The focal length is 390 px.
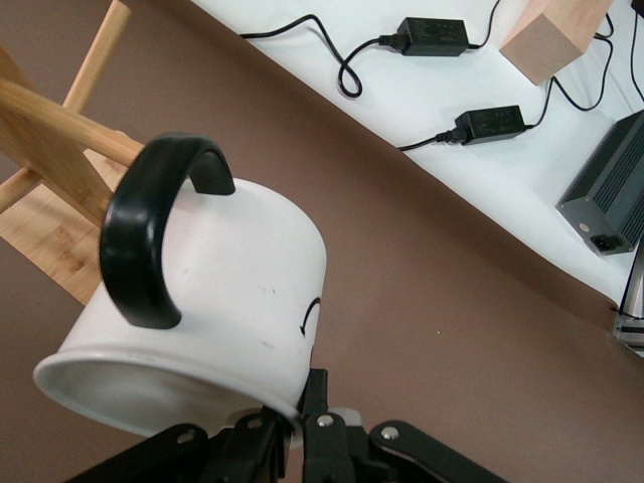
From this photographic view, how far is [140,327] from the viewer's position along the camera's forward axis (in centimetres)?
10.6

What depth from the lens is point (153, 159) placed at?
0.328 feet

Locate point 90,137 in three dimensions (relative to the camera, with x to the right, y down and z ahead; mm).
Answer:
(-81, -38, 134)

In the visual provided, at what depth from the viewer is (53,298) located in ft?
1.300

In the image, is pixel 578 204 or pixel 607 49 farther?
pixel 607 49

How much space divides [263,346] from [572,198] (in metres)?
0.670

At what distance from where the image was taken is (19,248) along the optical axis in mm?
384

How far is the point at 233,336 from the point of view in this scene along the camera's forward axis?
115 mm

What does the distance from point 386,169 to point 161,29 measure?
33.5 centimetres

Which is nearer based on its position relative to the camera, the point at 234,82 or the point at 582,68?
the point at 234,82

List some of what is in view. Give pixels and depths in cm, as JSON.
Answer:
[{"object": "cup", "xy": [211, 292], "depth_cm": 11.9}]

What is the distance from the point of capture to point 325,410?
13.0cm

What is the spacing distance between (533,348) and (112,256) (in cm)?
62.7

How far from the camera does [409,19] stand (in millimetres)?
575

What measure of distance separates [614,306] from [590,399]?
0.161 meters

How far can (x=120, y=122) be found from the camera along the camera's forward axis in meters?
0.444

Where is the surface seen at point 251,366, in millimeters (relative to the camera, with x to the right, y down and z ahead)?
(-22, 35, 114)

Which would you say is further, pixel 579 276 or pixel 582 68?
pixel 582 68
